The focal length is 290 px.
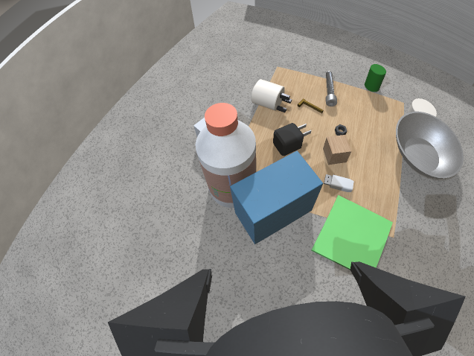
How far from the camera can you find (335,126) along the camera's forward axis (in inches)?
16.47

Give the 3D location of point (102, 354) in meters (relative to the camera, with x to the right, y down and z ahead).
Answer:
(-0.168, 0.215, 0.281)

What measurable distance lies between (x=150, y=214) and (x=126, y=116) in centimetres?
19.1

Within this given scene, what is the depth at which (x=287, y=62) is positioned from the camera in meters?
0.498

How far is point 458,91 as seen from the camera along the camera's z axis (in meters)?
0.451

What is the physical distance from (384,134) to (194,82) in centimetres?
33.0

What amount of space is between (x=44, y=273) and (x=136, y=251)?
0.507 ft

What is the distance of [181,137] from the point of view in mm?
427

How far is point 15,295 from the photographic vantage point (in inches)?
12.49

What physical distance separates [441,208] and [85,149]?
0.559 meters

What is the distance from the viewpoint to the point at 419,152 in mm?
381

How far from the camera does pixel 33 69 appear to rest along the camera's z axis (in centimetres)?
40.5

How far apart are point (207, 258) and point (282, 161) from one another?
5.72 inches

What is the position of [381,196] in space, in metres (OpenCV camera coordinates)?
(0.196, 0.025, 0.357)

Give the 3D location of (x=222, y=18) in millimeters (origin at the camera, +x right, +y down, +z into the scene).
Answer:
(-36, -362, 589)

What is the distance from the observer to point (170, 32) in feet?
2.301

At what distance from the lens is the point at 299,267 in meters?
0.323
